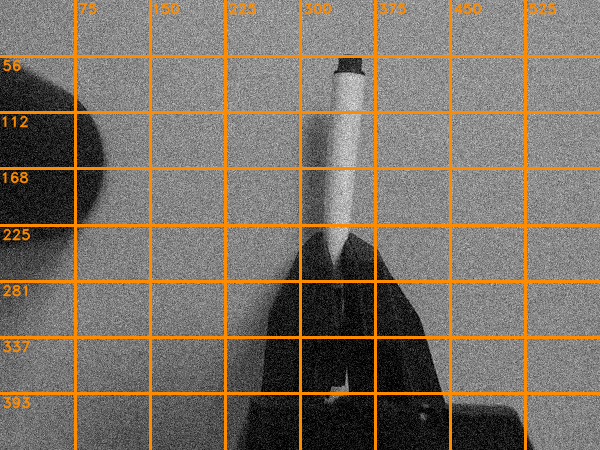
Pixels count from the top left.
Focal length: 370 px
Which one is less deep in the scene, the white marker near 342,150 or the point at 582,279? The white marker near 342,150.
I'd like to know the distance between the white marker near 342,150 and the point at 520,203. 7.3 centimetres.
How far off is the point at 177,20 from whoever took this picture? 14.1 centimetres.
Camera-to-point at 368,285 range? 9.6 centimetres.
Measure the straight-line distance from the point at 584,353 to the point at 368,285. 10.2 centimetres.
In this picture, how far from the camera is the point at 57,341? 14.7 centimetres.
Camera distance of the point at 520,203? 13.6 centimetres.
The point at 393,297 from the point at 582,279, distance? 9.1 centimetres.
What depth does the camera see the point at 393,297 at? 9.4 centimetres.
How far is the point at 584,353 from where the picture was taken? 13.5 centimetres.
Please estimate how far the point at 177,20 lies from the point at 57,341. 13.5 centimetres.
